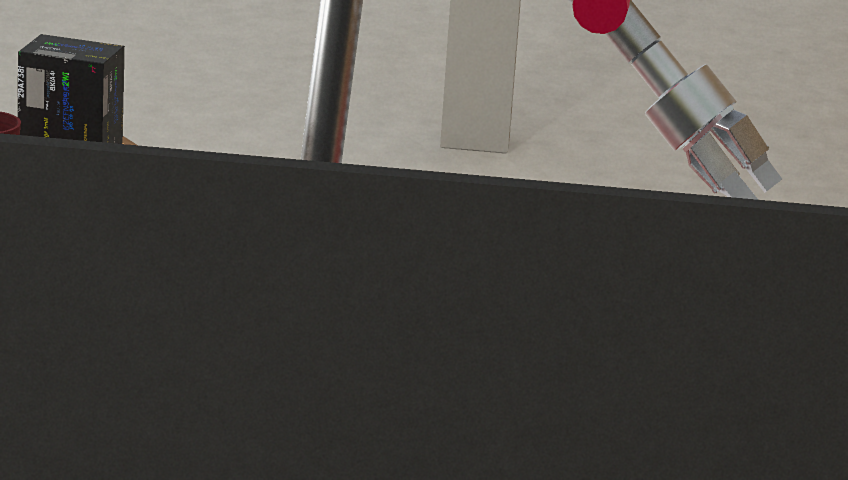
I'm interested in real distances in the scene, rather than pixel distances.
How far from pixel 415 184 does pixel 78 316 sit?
0.323 m

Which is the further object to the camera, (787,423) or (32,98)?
(32,98)

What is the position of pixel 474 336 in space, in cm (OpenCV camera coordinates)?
(4.4, 8.3, 233.9)

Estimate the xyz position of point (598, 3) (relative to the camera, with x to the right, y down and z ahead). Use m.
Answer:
(0.182, -0.247, 2.826)

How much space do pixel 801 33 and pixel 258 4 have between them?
1367 mm

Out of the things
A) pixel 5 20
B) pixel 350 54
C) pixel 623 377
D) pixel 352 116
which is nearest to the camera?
pixel 623 377

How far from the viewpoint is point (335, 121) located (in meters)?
2.870

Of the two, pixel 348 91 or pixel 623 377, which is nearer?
pixel 623 377

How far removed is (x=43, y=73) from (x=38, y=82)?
12mm

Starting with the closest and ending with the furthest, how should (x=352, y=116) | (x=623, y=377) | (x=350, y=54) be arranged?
(x=623, y=377)
(x=350, y=54)
(x=352, y=116)

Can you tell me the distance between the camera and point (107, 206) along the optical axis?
2.321m

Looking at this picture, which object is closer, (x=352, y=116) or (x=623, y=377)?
(x=623, y=377)

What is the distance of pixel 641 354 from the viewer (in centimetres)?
233.3

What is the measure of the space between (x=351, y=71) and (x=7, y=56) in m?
3.531

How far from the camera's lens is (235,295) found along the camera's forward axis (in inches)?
92.23

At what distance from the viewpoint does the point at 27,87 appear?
2.935 meters

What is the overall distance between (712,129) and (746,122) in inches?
1.57

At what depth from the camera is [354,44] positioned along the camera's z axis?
112.01 inches

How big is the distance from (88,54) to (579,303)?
824mm

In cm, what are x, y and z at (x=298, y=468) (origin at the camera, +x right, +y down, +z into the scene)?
(-11.1, 20.3, 240.1)

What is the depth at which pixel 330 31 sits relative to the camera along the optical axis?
283.0 cm

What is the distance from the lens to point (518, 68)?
6.421m

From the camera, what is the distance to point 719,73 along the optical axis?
648.2 centimetres
